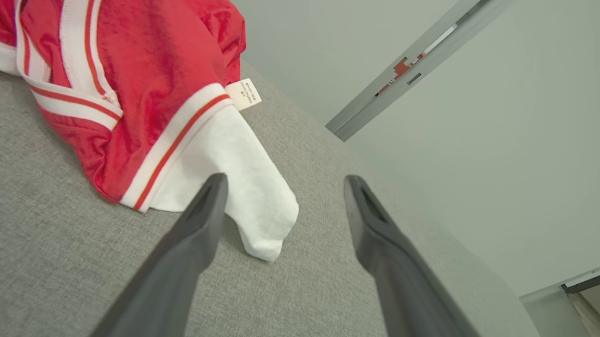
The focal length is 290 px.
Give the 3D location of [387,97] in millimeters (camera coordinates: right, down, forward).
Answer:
(217, -176, 739)

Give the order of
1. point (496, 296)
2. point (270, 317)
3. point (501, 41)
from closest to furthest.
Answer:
point (270, 317) → point (496, 296) → point (501, 41)

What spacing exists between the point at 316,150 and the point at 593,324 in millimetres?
4535

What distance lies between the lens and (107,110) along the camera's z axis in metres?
0.17

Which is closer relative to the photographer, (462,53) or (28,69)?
(28,69)

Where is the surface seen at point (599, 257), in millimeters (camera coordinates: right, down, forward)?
(982, 292, 979)

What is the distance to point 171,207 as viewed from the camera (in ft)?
0.61

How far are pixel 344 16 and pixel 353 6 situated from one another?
0.087 feet

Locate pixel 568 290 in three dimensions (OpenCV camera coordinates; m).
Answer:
(2.922, 1.331, 3.252)

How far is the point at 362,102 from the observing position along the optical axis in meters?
0.75

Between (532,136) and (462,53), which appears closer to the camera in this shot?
(462,53)

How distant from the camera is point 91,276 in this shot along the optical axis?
0.14 meters

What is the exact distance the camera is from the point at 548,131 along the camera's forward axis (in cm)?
75.4

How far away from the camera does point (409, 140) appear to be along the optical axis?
80.2cm

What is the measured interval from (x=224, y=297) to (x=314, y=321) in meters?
0.07

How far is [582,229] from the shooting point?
92.2 cm

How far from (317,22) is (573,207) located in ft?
2.99

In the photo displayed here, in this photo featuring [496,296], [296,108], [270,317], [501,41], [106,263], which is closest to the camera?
[106,263]

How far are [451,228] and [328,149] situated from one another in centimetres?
75.6

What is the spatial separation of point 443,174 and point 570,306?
3.66m

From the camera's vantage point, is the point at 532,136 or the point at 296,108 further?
the point at 532,136

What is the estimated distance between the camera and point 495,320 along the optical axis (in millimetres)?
451

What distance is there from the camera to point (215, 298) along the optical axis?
0.17m
